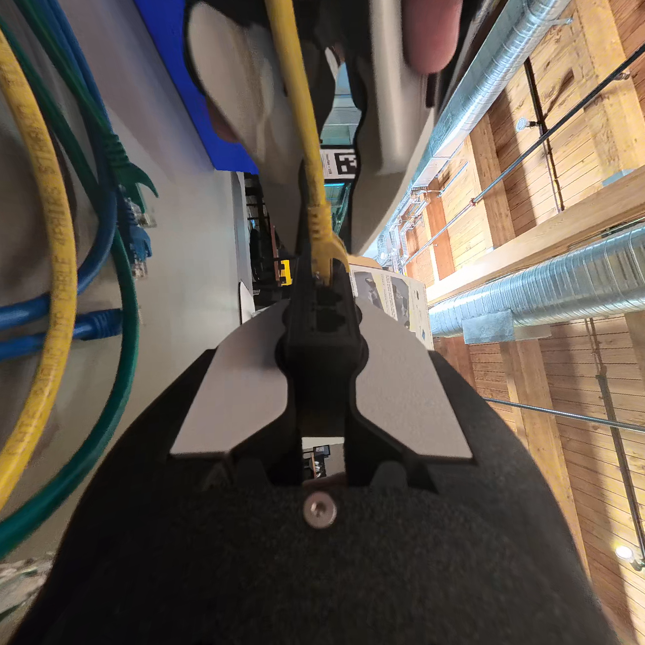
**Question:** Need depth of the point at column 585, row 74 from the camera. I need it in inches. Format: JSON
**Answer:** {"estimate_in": 82.1}

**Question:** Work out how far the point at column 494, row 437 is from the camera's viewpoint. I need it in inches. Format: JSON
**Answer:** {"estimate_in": 2.6}

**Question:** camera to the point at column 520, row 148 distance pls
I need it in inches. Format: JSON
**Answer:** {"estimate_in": 119.7}

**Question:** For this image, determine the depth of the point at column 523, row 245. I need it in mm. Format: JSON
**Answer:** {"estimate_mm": 2462}

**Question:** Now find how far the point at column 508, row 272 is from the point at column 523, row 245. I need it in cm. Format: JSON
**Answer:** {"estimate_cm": 46.4}

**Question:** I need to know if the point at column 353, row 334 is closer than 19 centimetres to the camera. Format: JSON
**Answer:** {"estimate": true}

